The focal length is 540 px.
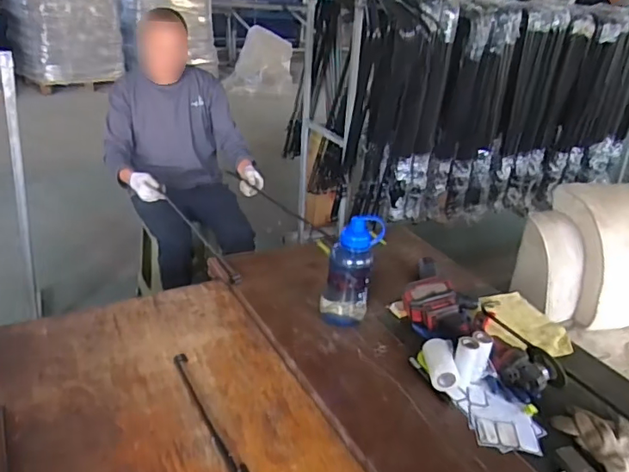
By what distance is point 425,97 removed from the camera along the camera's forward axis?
2.311 metres

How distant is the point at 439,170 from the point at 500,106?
1.426 ft

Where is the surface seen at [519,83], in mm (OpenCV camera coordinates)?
(1009, -749, 2654)

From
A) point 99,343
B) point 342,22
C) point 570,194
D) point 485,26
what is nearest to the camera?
point 99,343

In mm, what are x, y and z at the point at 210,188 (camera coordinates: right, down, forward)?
(-486, -223, 2511)

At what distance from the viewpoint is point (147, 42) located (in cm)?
219.7

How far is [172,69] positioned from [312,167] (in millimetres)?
897

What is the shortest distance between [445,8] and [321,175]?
1.016 m

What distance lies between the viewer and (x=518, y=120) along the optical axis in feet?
8.989

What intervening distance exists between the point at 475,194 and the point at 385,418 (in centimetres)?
188.8

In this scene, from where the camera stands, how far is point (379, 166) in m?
2.391

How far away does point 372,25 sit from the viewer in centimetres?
210.1

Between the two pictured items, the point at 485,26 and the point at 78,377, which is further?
the point at 485,26

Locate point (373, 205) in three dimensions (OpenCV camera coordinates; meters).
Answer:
(0.270, -0.139, 2.449)

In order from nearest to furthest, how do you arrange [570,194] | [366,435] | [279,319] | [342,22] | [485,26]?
[366,435], [279,319], [570,194], [485,26], [342,22]

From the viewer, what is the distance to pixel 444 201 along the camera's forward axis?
266.7 cm

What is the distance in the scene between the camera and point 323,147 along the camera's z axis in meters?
2.794

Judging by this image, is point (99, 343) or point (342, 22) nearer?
point (99, 343)

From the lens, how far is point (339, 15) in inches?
106.60

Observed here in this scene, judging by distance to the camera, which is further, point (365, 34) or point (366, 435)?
point (365, 34)

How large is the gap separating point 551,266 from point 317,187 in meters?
1.378

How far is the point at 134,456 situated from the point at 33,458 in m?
0.159

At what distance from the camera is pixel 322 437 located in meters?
0.990
